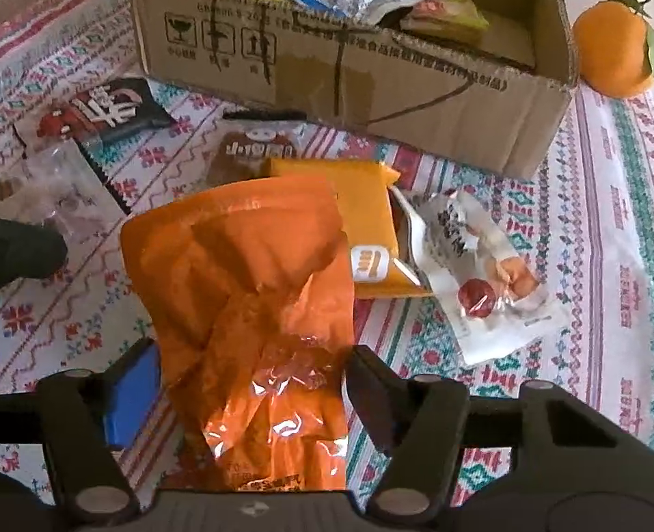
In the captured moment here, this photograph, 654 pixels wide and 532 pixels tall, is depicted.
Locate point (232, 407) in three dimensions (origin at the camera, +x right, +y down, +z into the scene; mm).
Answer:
(-23, 36, 125)

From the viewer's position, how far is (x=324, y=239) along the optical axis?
0.15m

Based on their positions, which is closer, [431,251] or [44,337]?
[44,337]

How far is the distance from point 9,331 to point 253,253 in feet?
0.40

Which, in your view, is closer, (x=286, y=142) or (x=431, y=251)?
(x=431, y=251)

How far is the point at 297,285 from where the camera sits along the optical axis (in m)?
0.14

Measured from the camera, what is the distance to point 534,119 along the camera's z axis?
231mm

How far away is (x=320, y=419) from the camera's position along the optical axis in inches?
5.18

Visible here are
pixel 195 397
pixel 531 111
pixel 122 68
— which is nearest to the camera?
pixel 195 397

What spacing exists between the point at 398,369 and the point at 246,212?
9.4cm

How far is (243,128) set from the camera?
272 mm

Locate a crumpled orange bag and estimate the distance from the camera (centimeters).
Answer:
(258,312), 13.6 centimeters

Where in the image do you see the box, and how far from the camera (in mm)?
(339, 73), 250 mm

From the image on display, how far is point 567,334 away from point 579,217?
8.4cm

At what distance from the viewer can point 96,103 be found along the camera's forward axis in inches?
9.93

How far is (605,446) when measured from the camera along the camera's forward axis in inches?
2.81

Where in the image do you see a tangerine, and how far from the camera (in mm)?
[617,49], 336 mm

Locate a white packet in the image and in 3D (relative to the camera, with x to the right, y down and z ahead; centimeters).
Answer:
(484, 271), at (6.8, 0.3, 21.2)

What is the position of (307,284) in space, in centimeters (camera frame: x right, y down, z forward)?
(-0.5, 0.5, 14.0)

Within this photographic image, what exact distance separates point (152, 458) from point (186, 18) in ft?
0.73

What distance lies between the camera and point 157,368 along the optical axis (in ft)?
0.41
